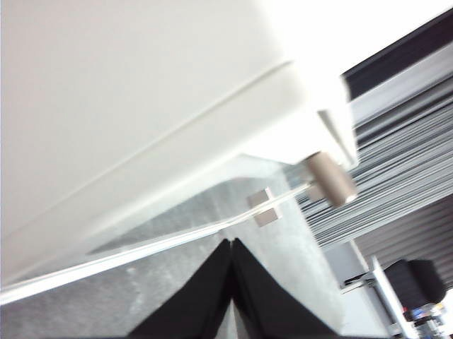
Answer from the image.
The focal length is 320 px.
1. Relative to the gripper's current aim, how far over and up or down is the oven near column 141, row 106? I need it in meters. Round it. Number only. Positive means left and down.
0.03, -0.06
